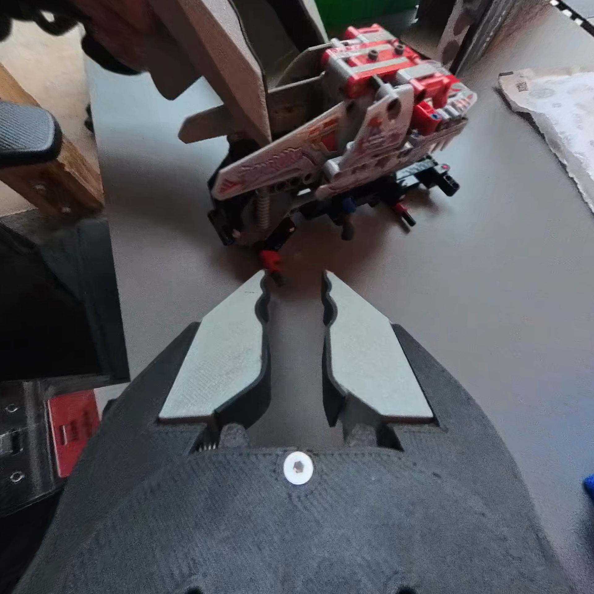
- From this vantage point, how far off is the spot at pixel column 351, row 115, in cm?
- The spot at pixel column 351, row 115 sits about 11.6 cm away.
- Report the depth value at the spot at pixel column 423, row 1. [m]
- It's about 0.287 m away.
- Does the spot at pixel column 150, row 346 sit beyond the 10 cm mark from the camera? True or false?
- true
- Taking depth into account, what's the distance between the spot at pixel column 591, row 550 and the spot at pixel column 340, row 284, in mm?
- It comes to 192 mm.
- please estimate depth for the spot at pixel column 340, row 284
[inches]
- It's 4.7 in away.
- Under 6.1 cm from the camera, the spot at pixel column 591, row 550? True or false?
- false
